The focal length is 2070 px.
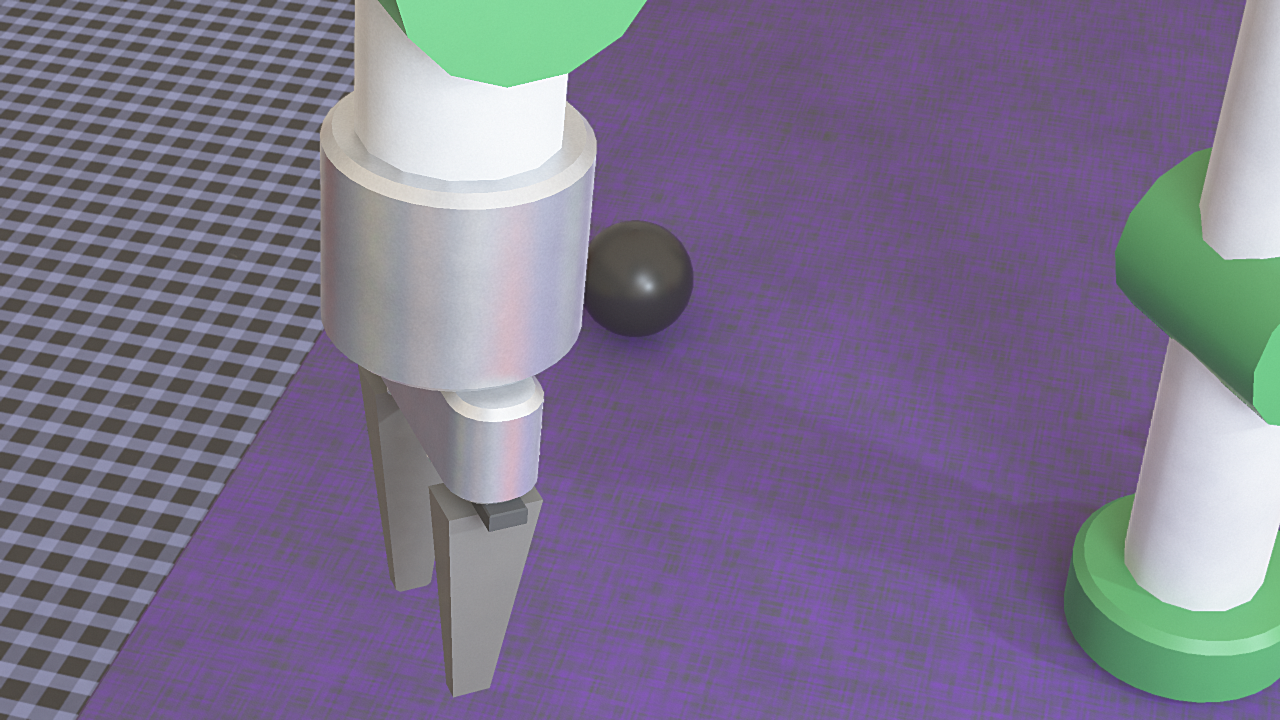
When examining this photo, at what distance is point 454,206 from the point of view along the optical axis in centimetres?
52.6

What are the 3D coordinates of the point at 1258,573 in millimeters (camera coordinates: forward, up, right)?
(819, -85, 245)

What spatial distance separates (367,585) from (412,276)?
36.3 centimetres

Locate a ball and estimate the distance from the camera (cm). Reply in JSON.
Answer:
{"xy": [637, 278], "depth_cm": 97.4}

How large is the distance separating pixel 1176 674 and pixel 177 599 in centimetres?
41.1

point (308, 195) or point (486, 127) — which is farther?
point (308, 195)

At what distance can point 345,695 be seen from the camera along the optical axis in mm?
829

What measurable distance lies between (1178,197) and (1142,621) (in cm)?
17.7

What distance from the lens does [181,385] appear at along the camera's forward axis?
2.15 metres

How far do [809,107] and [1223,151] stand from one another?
1.589 ft

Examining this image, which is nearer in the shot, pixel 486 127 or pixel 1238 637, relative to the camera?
pixel 486 127

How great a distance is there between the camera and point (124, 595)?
1.91m

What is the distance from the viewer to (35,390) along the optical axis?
2142mm

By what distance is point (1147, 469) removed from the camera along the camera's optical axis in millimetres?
809

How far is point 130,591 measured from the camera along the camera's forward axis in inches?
75.47

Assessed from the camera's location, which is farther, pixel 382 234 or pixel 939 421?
pixel 939 421

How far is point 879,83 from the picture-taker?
1202 mm

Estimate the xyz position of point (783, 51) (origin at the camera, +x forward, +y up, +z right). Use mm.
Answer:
(1229, 184, 85)
